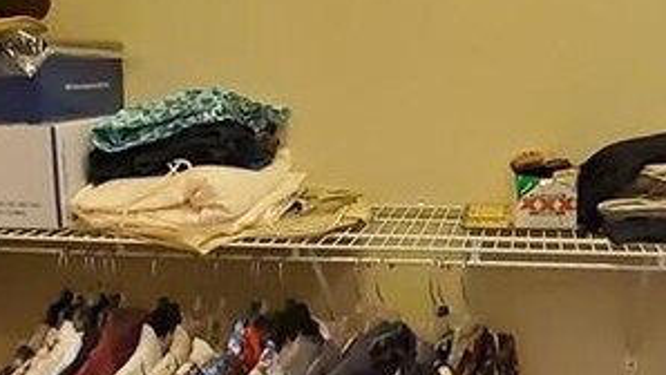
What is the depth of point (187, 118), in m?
1.696
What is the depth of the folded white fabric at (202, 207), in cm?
159.7
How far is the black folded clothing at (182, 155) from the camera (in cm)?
169.7
